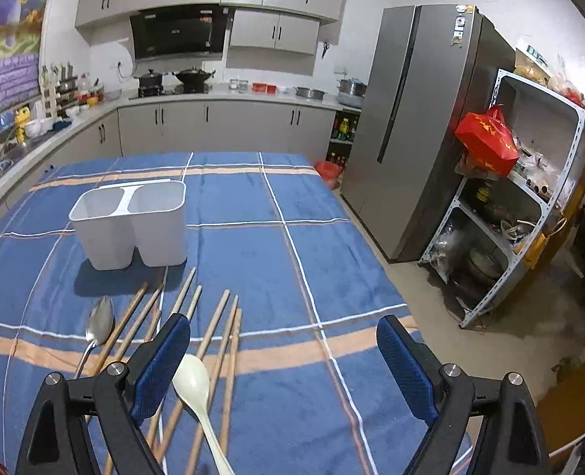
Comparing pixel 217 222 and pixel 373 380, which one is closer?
pixel 373 380

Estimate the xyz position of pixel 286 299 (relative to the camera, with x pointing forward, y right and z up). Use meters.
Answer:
(0.306, -0.007, -0.077)

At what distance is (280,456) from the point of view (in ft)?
0.523

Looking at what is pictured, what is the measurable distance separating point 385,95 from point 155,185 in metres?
1.745

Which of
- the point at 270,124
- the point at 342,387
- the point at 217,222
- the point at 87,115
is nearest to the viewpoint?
the point at 342,387

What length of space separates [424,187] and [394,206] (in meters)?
0.299

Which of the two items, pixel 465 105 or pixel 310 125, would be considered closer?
pixel 465 105

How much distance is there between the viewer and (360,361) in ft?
0.822

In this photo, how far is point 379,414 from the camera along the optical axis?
0.655 ft

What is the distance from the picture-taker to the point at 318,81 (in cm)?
240.7

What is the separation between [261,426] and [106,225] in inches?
10.78

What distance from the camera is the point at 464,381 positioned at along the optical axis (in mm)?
58

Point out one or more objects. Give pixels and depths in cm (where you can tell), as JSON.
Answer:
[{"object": "white two-compartment holder", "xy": [132, 224], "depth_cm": 25.1}, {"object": "fridge", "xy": [411, 126], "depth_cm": 131.8}, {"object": "metal shelf rack", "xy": [526, 191]}, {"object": "cream plastic spoon", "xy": [197, 389], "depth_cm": 18.5}, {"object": "blue striped tablecloth", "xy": [271, 249], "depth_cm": 37.5}, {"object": "metal spoon", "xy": [99, 324], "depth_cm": 20.7}]

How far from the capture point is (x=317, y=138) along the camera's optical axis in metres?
2.299

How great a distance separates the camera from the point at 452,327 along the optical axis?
126.5 cm

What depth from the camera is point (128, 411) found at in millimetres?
48

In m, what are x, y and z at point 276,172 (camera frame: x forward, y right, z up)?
(0.592, -0.038, 0.157)

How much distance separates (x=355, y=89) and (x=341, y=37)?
0.746 meters
